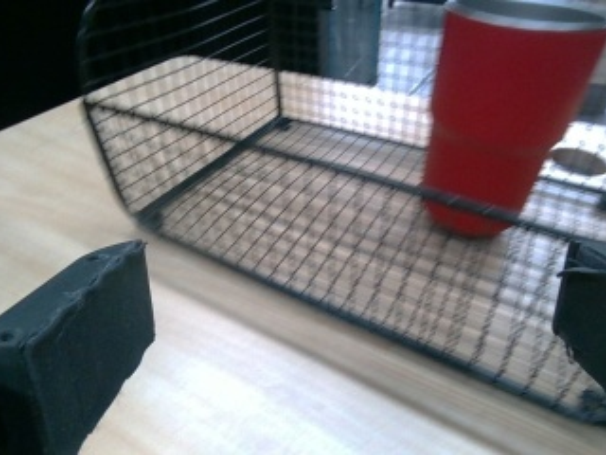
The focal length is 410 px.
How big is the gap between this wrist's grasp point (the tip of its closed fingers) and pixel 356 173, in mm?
65

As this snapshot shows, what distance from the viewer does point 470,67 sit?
0.686 ft

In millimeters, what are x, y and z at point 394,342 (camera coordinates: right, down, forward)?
(51, 63, 225)

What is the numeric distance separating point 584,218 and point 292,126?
10.85 inches

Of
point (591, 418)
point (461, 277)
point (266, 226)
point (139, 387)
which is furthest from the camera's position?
point (266, 226)

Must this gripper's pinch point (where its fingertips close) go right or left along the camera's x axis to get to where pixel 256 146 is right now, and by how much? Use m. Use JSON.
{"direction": "left", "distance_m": 0.034}

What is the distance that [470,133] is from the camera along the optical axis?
0.743ft

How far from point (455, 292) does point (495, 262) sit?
0.04m

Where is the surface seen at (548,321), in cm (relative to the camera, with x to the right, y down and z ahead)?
(14.0, 5.3, 22.8)

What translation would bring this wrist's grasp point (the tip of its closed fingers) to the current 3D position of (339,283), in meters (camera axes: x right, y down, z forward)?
(0.011, 0.029, 0.147)

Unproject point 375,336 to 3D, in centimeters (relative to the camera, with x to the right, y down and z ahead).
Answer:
(4.1, 6.1, 22.9)

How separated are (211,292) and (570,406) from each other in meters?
0.20

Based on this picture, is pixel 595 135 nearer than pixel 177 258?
No

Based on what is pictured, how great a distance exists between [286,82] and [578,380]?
0.45 meters

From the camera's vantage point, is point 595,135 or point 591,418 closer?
point 591,418

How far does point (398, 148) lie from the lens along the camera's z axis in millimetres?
384

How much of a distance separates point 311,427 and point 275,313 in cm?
7.0

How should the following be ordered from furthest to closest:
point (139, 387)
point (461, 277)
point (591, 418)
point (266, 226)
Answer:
point (266, 226)
point (461, 277)
point (139, 387)
point (591, 418)

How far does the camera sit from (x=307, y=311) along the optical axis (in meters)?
0.24

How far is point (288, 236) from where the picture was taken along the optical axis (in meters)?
0.30

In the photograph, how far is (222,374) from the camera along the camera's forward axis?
0.708ft

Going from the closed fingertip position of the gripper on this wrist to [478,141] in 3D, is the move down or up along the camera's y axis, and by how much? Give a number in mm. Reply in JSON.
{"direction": "up", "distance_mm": 55}

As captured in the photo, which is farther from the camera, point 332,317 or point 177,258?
point 177,258

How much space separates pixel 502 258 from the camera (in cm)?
26.4

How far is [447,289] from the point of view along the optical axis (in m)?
0.25

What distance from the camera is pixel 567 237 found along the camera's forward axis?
0.14 m

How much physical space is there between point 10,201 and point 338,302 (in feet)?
0.96
